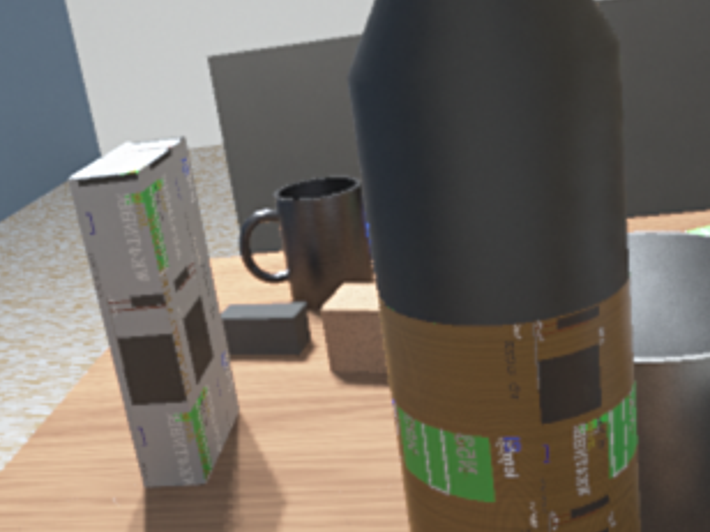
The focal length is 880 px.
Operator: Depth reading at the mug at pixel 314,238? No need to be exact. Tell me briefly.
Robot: Looking through the camera, the mug at pixel 314,238 is about 711 millimeters away.
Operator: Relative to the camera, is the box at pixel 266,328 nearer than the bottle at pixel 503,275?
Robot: no
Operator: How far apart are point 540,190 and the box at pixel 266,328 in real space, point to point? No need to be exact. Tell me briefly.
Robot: The box at pixel 266,328 lies at a distance from point 540,190 of about 412 millimeters.
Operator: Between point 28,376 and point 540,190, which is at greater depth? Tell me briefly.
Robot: Of point 28,376 and point 540,190, the one with the larger depth is point 28,376.
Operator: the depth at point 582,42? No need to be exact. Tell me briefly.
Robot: From where the picture was taken, point 582,42 is about 259 millimeters away.
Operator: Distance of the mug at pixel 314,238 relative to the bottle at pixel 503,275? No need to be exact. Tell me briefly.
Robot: Between the bottle at pixel 503,275 and the mug at pixel 314,238, the distance is 447 millimeters.
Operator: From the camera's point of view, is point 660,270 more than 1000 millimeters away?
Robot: no
